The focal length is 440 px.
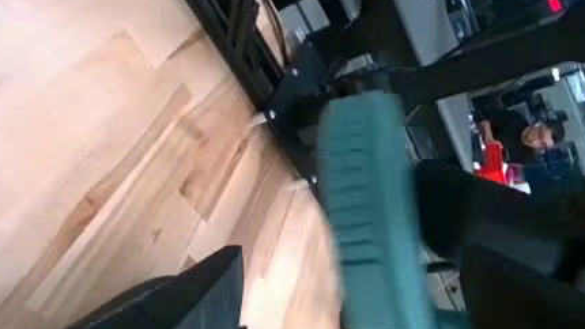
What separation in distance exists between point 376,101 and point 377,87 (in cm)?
33.4

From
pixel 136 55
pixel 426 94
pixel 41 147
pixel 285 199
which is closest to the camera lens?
pixel 41 147

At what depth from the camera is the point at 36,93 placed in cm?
31.8

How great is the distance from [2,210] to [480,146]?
2.577 meters

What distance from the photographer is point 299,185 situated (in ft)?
1.949

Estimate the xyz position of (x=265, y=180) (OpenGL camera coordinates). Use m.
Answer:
(-0.031, -0.019, -0.532)

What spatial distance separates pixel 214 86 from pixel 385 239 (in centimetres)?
38.9

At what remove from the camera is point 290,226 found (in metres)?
0.550

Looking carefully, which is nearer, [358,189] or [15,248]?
[358,189]

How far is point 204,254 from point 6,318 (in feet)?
0.575

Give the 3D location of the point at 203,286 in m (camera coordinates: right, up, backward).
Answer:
(-0.016, -0.022, -0.081)

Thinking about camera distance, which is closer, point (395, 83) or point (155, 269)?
point (155, 269)

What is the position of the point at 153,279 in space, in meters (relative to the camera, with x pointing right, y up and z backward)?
(-0.111, -0.092, -0.356)

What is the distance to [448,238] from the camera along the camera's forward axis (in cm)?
15.8

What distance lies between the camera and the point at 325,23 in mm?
843

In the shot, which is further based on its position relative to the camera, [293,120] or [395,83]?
[293,120]

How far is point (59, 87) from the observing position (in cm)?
33.4

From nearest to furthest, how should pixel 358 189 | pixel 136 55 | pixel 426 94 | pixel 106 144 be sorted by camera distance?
pixel 358 189, pixel 106 144, pixel 136 55, pixel 426 94

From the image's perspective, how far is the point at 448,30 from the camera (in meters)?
1.132

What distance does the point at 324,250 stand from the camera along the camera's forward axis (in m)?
0.608

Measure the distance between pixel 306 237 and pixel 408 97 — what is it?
0.222 metres

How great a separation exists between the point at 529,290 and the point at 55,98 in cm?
33.8

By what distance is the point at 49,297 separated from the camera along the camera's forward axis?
11.28 inches
